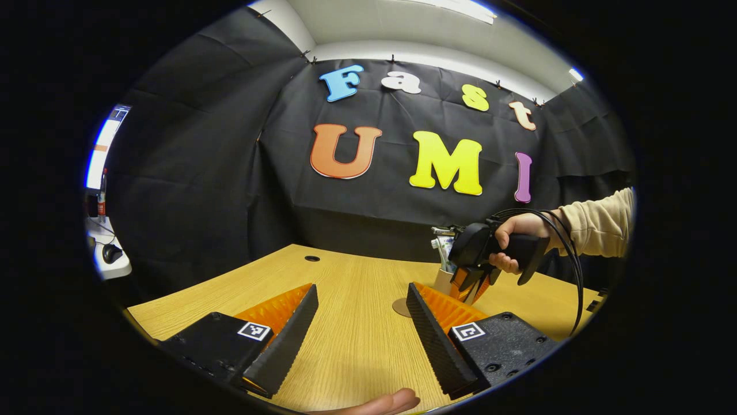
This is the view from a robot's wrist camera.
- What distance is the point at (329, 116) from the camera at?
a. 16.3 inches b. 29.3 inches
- b
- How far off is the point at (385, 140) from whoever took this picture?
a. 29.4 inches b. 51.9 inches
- a
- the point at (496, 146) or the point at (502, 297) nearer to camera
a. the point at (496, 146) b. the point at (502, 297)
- b
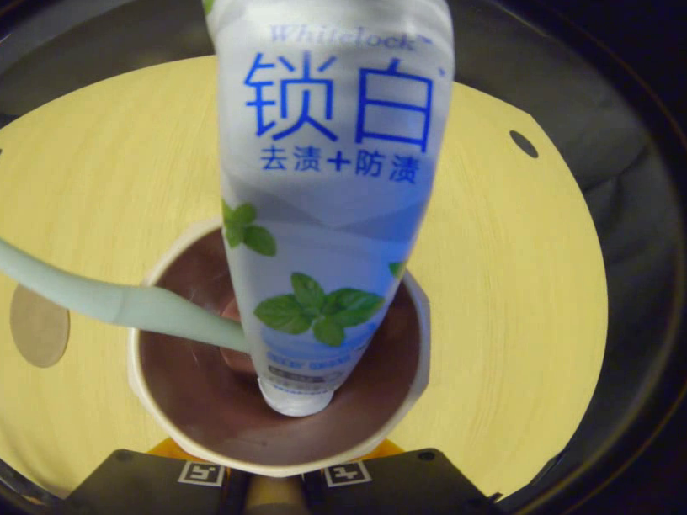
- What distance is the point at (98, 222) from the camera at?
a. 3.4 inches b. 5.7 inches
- b
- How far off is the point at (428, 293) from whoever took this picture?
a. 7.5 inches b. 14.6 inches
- a
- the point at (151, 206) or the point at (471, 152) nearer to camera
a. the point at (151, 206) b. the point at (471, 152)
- a
